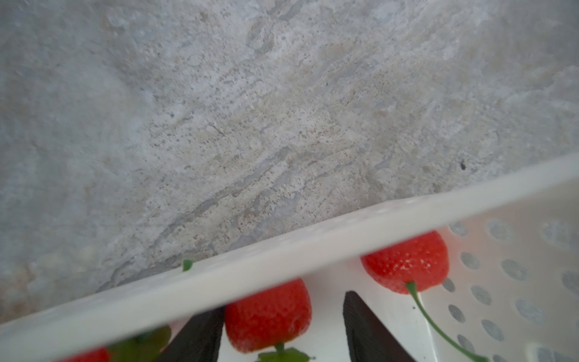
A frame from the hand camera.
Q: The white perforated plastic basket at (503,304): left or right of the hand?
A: Right.
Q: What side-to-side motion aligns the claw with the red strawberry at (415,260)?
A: Right 5.9cm.
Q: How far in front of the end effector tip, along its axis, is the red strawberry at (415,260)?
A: Around 0.5cm.
